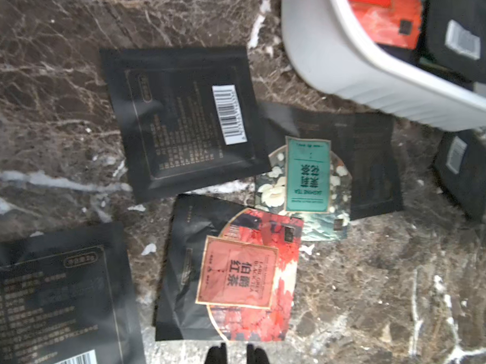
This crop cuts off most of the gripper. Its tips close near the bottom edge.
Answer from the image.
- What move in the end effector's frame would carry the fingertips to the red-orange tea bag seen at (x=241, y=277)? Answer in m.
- Go 0.002 m left, 0.026 m down and 0.071 m forward.
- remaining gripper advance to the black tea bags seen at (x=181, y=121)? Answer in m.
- I'd say 0.101 m.
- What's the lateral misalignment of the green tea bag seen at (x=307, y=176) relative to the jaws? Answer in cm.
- 4.4 cm right.
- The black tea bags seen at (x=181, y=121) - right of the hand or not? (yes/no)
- No
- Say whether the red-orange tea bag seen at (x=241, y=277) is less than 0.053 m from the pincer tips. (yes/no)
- No
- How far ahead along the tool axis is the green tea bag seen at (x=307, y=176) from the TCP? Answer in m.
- It's 0.118 m.
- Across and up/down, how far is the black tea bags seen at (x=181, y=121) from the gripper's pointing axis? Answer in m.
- To line the gripper up with the black tea bags seen at (x=181, y=121) in its own frame, it should move 0.037 m left and 0.057 m up.
